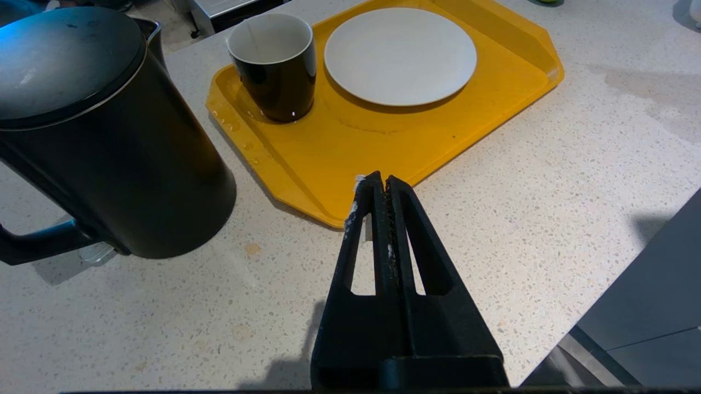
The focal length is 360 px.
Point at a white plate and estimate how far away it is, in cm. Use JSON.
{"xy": [400, 53], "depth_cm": 49.6}
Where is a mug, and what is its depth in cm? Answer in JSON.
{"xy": [271, 39], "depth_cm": 41.3}
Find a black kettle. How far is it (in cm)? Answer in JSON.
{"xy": [105, 143], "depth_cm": 23.6}
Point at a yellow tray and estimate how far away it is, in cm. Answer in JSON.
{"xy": [356, 137], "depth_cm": 42.8}
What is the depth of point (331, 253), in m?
0.353
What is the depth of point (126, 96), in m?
0.229
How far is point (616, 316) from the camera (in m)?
0.861
